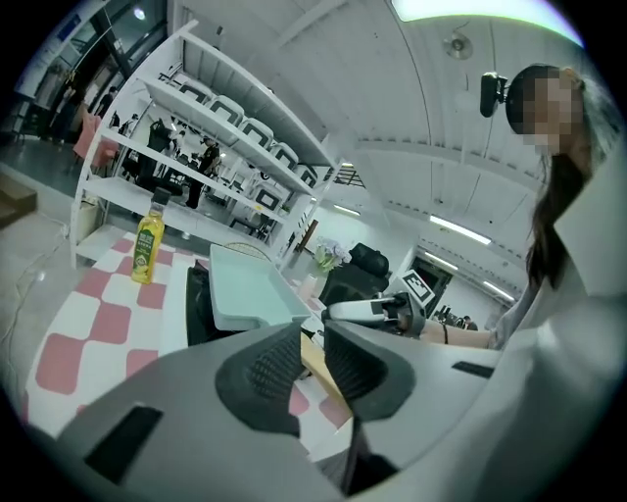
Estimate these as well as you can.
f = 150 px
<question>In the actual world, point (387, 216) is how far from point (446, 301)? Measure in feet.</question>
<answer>13.6</answer>
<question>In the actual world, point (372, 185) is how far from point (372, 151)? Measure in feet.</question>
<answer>3.8</answer>
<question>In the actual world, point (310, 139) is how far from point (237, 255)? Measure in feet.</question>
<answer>4.8</answer>
